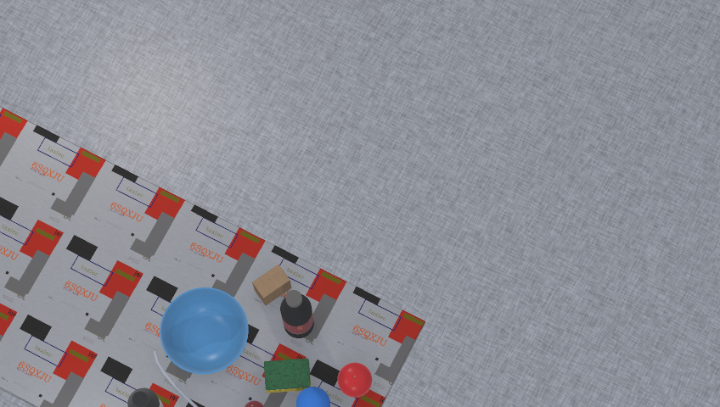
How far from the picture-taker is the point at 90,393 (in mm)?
3590

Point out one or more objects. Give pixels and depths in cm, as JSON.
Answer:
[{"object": "box", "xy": [272, 285], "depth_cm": 357.4}, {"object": "bottle", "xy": [297, 315], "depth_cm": 345.8}]

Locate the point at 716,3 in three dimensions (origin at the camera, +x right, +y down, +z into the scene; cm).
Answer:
(93.6, -52.5, 481.2)

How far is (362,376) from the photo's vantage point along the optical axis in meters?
3.533

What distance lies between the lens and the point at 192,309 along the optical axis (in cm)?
361.4

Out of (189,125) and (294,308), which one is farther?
(189,125)

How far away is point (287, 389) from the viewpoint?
3.564 metres

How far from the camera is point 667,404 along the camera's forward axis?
452.6 cm

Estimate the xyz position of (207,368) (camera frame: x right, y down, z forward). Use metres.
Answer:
(-0.297, 0.322, 3.574)

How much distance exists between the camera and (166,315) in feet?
11.708

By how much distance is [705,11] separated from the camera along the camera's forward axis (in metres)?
4.807

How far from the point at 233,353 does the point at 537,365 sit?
1.197 metres

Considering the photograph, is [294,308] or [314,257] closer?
[294,308]

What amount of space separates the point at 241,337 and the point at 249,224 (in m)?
1.099

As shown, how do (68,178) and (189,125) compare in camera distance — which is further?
(189,125)

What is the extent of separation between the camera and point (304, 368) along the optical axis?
356.3cm

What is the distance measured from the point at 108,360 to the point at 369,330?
0.519m

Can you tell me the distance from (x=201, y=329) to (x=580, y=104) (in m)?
1.514
